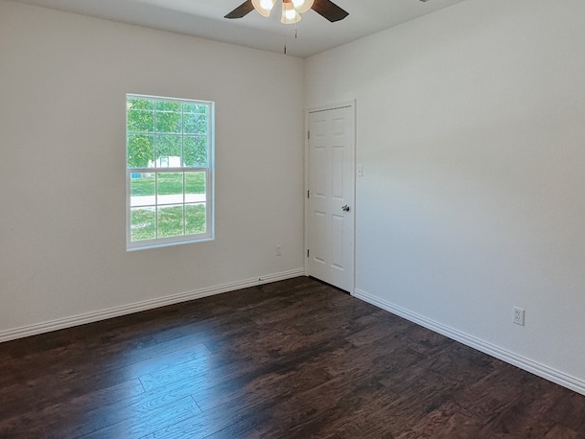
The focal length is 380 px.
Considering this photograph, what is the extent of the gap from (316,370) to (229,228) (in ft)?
6.68

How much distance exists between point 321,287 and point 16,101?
3365mm

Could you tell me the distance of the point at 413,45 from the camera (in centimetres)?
335

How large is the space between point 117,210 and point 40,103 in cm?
105

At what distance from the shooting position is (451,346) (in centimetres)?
304

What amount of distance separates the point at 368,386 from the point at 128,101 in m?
3.20

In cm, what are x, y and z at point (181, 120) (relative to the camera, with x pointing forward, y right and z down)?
(391, -112, -101)

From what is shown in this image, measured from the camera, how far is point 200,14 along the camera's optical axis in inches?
129

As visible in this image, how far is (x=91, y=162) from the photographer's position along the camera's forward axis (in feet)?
11.2

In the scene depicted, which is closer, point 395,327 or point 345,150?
point 395,327

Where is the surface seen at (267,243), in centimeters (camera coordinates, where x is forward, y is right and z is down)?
(456, -30, 29)

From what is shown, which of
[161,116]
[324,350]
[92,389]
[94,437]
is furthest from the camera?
[161,116]

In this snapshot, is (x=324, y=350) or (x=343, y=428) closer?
(x=343, y=428)

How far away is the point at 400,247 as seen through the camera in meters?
3.61

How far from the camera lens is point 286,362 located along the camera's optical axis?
2.78 m

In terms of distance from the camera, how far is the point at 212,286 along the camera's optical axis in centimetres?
420

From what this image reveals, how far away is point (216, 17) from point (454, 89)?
2.09 m

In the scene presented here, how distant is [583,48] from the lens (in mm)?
2337

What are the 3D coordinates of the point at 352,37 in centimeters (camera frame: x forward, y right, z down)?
(385, 60, -182)

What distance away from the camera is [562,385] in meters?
2.49

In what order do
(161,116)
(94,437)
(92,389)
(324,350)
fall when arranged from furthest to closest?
1. (161,116)
2. (324,350)
3. (92,389)
4. (94,437)

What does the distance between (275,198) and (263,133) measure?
769mm
